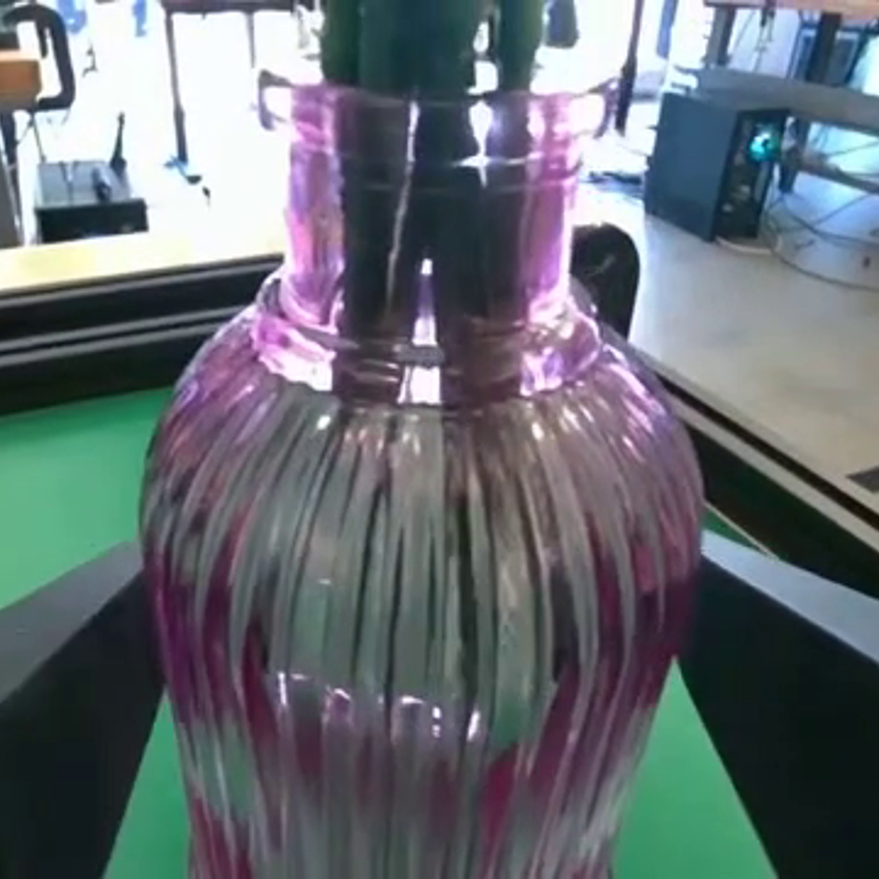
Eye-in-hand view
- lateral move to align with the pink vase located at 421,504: Left 0.2 inches
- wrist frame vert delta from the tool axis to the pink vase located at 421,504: Up 0.9 inches
